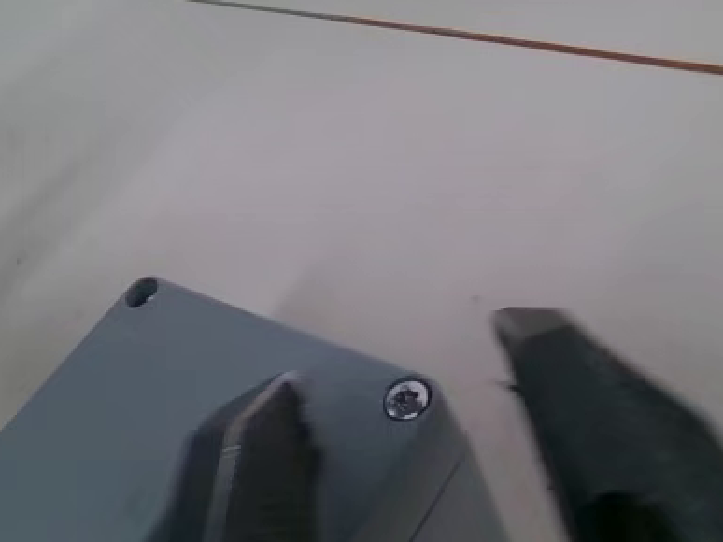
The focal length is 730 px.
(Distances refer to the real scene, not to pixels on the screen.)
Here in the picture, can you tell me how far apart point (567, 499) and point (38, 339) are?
0.660ft

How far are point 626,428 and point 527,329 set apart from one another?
2.3 centimetres

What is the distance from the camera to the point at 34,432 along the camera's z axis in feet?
0.421

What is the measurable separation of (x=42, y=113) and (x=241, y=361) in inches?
10.23

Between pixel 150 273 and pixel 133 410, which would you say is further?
pixel 150 273

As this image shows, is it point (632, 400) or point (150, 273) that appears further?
point (150, 273)

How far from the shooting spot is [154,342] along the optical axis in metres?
0.124

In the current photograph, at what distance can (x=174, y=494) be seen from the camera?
0.075 m

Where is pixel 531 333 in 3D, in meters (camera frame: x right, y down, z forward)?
(0.020, 0.008, 0.088)

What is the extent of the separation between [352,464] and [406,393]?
0.044 feet

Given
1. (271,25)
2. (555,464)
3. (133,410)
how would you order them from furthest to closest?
1. (271,25)
2. (133,410)
3. (555,464)

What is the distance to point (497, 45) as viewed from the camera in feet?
0.888

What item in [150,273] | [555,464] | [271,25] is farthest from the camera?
[271,25]

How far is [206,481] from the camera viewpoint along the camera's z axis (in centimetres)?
7.4

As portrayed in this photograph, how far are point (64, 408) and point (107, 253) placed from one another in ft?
0.397

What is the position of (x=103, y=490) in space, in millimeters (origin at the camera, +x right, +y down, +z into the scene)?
(-37, 32, 103)

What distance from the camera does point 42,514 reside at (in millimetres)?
107

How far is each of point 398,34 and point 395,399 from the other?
0.220 m

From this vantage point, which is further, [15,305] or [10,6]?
[10,6]

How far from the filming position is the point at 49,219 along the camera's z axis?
10.56 inches

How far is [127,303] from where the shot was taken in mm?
134

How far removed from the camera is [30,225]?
27.1cm

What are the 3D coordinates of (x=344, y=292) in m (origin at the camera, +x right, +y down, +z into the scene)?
(-0.005, 0.006, 0.195)
